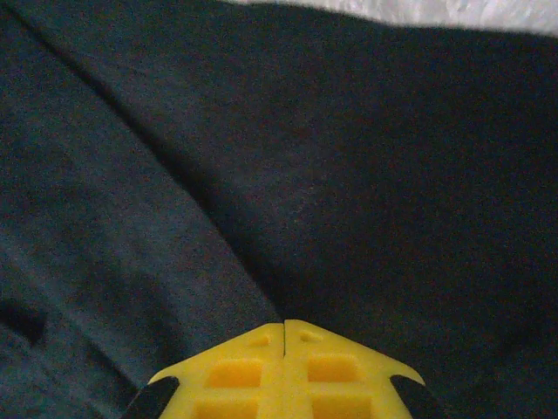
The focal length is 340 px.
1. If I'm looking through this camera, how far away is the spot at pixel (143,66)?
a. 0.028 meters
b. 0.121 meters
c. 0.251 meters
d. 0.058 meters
b
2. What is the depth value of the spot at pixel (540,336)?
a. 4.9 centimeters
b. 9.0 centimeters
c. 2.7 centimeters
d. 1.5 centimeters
b
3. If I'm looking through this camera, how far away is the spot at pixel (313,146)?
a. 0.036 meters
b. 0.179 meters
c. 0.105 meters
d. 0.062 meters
c
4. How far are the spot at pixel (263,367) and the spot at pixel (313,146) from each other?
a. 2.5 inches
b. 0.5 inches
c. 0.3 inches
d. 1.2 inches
a
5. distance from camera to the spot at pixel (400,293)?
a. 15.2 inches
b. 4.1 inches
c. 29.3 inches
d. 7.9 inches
b
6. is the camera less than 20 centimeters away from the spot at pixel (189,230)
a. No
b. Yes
b
